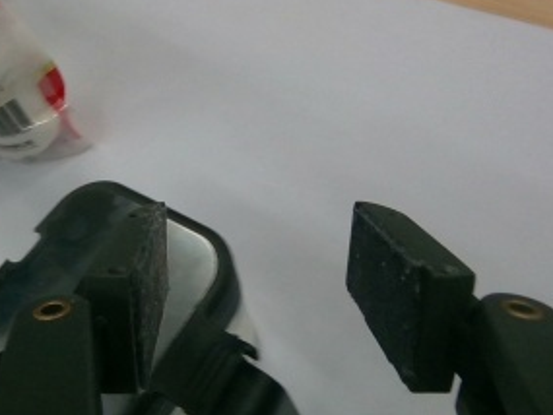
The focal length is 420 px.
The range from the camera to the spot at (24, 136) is 24.7 cm.
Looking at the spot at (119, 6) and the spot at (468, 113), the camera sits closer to the spot at (468, 113).
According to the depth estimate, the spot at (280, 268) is 21.8 cm from the camera.
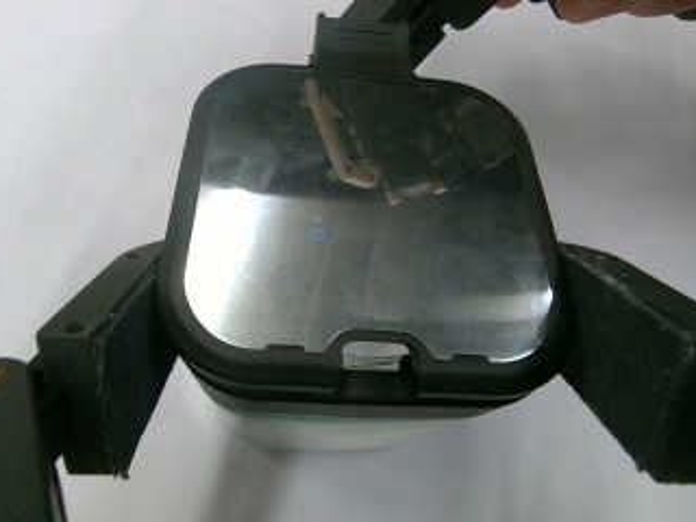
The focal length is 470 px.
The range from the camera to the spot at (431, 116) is 9.6 cm.
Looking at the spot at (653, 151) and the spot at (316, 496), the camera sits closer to the spot at (316, 496).
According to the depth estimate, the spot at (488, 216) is 8.8 cm from the camera.
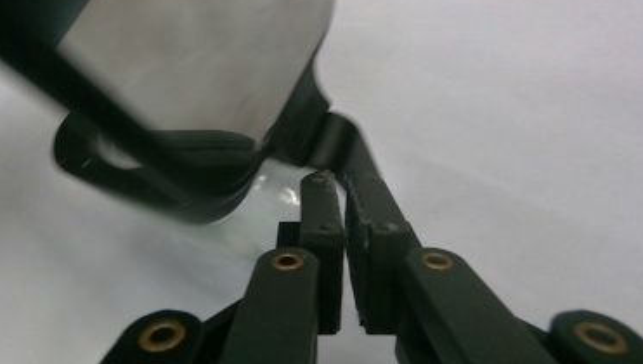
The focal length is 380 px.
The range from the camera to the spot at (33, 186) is 23.9 cm.
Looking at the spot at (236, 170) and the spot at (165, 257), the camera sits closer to the spot at (236, 170).
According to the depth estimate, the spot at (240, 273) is 17.6 cm from the camera.
